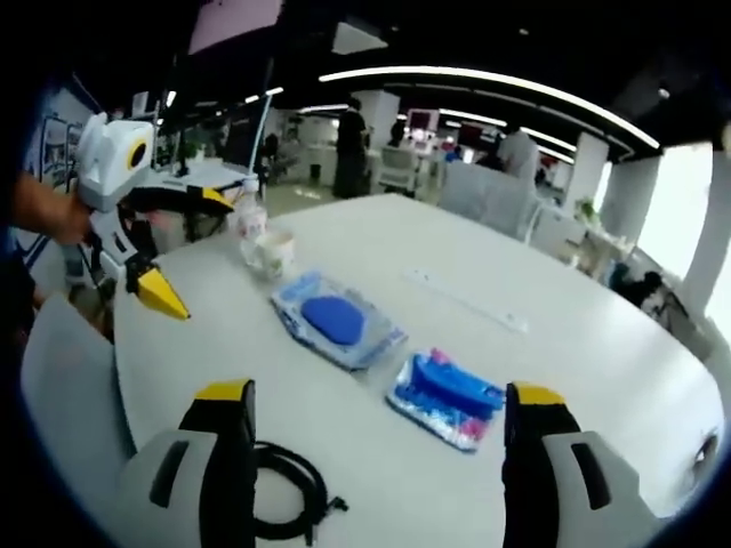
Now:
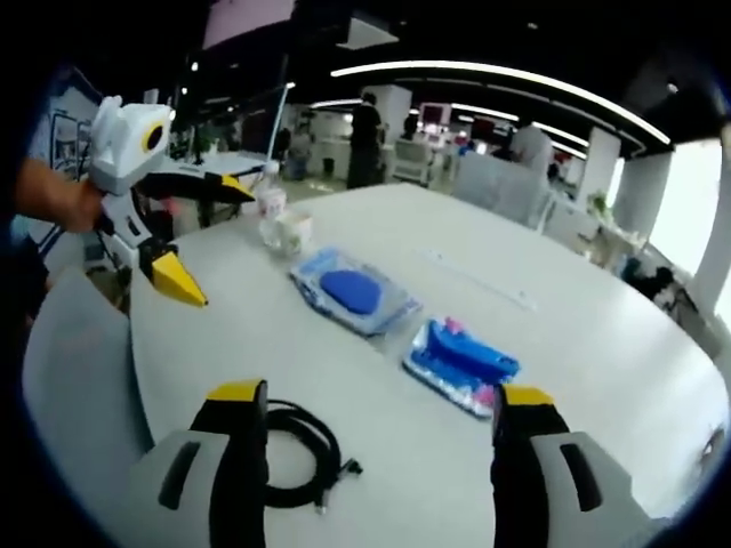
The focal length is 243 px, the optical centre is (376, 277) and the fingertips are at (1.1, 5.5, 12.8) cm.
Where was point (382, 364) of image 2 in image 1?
[365, 399]
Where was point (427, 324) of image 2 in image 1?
[412, 359]
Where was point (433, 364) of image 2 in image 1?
[417, 398]
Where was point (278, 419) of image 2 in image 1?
[263, 457]
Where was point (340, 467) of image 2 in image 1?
[327, 504]
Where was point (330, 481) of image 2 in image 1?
[318, 516]
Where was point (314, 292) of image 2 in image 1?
[295, 322]
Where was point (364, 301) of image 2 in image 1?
[348, 331]
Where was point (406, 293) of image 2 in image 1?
[390, 322]
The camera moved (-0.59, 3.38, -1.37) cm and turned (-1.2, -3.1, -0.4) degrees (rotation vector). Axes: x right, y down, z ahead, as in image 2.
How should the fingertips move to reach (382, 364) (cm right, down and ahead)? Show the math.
In image 1: (365, 399)
Lens distortion: too large to triangulate
Estimated depth ~ 27.8 cm
Right of the camera ~ 0.7 cm
Down from the camera ~ 10.5 cm
Offset = (right, down, depth) - fingertips = (0.7, 10.5, 27.8) - (1.1, 5.5, 12.8) = (-0.4, 5.0, 15.0) cm
Between the fingers? no
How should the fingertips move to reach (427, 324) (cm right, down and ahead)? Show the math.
In image 1: (412, 359)
Lens distortion: too large to triangulate
Estimated depth ~ 29.2 cm
Right of the camera ~ 6.3 cm
Down from the camera ~ 5.8 cm
Offset = (right, down, depth) - fingertips = (6.3, 5.8, 29.2) - (1.1, 5.5, 12.8) = (5.2, 0.3, 16.4) cm
Between the fingers? no
